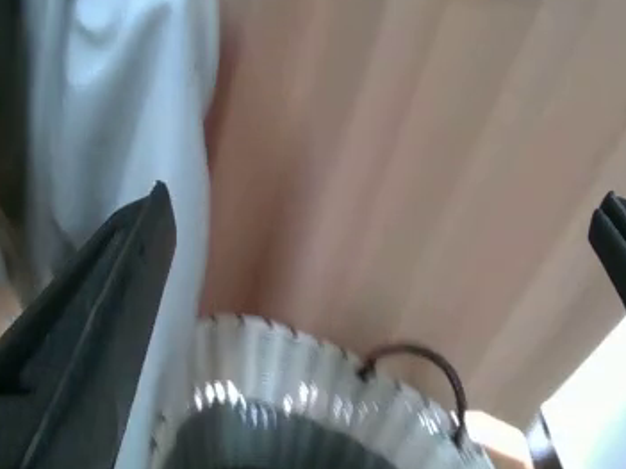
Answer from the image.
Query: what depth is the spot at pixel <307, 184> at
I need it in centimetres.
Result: The spot at pixel <307, 184> sits about 79.4 centimetres away.
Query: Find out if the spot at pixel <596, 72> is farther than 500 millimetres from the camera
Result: yes
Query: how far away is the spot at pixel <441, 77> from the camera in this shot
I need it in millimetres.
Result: It's 700 millimetres away.
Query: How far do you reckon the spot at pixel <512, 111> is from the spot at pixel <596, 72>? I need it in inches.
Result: My estimate is 4.4 inches.
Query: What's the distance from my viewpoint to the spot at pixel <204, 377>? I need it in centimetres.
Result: It's roughly 76.6 centimetres from the lens.
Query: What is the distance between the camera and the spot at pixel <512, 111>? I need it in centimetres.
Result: The depth is 74.7 centimetres.
